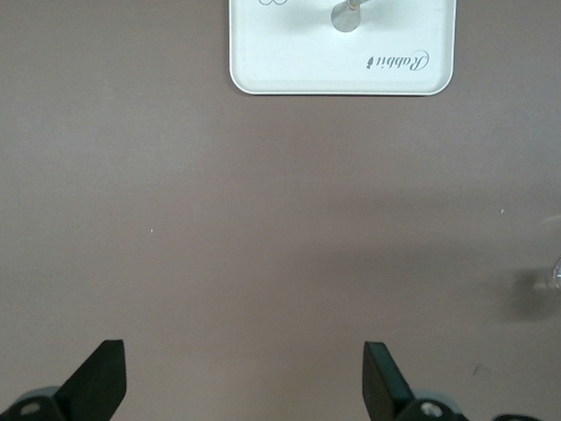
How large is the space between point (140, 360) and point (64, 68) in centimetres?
43.6

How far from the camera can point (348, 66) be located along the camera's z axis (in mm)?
565

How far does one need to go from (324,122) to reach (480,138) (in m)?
0.23

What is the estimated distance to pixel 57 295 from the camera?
0.58 meters

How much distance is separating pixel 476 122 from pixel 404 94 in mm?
113

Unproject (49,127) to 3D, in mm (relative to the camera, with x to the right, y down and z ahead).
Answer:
(-325, -117, 557)

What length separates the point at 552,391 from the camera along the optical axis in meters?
0.64

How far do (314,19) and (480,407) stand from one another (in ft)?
2.09

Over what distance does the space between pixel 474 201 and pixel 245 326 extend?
0.39m

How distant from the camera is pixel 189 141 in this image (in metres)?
0.57

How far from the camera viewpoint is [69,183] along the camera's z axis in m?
0.57

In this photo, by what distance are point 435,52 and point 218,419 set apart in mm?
629

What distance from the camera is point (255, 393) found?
61.6 cm

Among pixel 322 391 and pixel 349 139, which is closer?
pixel 349 139

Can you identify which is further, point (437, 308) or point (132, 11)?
point (437, 308)

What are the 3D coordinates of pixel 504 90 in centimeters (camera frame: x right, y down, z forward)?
(31.7, -17.1, 58.0)

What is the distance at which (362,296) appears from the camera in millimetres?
606

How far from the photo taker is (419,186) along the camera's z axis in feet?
1.94

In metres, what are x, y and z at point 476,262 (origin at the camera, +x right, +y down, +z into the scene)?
(0.292, 0.077, 0.608)

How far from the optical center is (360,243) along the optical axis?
0.60m
